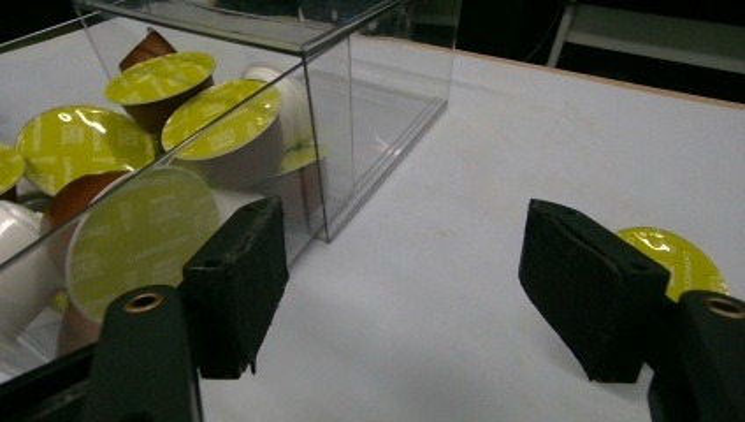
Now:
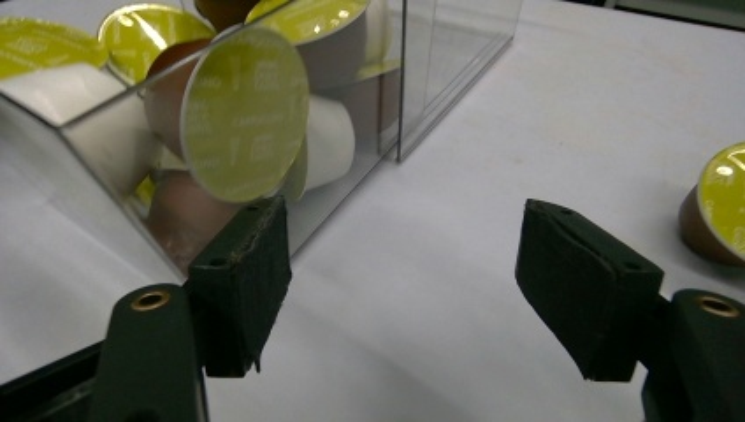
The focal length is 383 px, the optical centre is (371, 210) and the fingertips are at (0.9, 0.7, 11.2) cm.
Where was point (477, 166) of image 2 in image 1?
[404, 241]
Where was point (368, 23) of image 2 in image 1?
[283, 122]
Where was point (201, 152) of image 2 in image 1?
[92, 293]
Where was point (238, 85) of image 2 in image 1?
[130, 226]
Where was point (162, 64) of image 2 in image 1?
[60, 220]
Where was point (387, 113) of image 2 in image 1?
[311, 200]
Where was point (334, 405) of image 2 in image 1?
out of view
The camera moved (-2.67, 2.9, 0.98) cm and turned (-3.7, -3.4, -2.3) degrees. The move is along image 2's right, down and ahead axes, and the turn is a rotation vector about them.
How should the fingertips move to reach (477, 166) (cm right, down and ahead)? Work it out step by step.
Same point in image 1: (404, 241)
Lens distortion: small
Without the rotation = (404, 241) rotated by (3.7, 3.4, 2.3) degrees = (426, 218)
Parallax in y = 218 - 166 = 52 px
Pixels from centre = 218 - 210 = 8 px
Depth = (focal length × move down - pixels from centre × move ahead) / parallax = (383 × 2.9 - 8 × 0.98) / 52 = (1110.7 - 7.84) / 52 = 1102.86 / 52 = 21.2 cm
Right of the camera = (x - centre x) × depth / focal length = (477 - 371) × 21.2 / 383 = 5.9 cm
Down from the camera = (y - centre y) × depth / focal length = (166 - 210) × 21.2 / 383 = -2.4 cm
Offset = (right, down, depth) - fingertips = (5.9, -2.4, 21.2) - (0.9, 0.7, 11.2) = (5.0, -3.1, 10.0) cm
If I closed now, would that point be between the fingertips? no
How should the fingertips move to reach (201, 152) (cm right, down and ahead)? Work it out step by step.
Same point in image 1: (92, 293)
Lens distortion: small
Without the rotation = (92, 293) rotated by (3.7, 3.4, 2.3) degrees = (126, 254)
Parallax in y = 254 - 152 = 102 px
Pixels from centre = 254 - 210 = 44 px
Depth = (focal length × move down - pixels from centre × move ahead) / parallax = (383 × 2.9 - 44 × 0.98) / 102 = (1110.7 - 43.12) / 102 = 1067.58 / 102 = 10.5 cm
Right of the camera = (x - centre x) × depth / focal length = (201 - 371) × 10.5 / 383 = -4.7 cm
Down from the camera = (y - centre y) × depth / focal length = (152 - 210) × 10.5 / 383 = -1.6 cm
Offset = (right, down, depth) - fingertips = (-4.7, -1.6, 10.5) - (0.9, 0.7, 11.2) = (-5.6, -2.3, -0.7) cm
If I closed now, would that point be between the fingertips? no
